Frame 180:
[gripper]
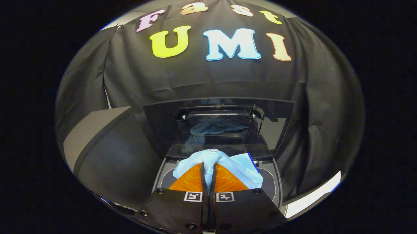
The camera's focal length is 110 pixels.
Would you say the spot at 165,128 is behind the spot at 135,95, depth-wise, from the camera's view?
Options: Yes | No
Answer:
No
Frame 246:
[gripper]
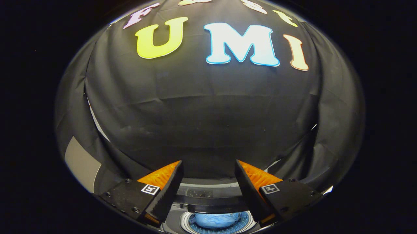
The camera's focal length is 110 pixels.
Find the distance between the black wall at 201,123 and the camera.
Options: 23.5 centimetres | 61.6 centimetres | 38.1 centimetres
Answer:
61.6 centimetres
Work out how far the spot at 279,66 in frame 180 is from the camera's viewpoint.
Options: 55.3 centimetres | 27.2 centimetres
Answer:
55.3 centimetres
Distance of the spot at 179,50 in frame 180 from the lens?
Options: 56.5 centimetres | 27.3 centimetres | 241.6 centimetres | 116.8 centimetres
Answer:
56.5 centimetres
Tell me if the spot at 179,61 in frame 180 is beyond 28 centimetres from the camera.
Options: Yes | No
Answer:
Yes
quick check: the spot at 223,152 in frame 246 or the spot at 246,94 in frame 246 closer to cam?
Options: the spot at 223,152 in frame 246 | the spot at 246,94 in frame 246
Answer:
the spot at 246,94 in frame 246
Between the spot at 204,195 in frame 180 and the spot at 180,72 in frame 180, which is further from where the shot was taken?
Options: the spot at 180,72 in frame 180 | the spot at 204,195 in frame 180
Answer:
the spot at 180,72 in frame 180
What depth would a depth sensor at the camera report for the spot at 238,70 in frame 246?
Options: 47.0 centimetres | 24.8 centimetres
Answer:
47.0 centimetres
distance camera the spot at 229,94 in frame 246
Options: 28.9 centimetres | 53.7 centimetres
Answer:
53.7 centimetres
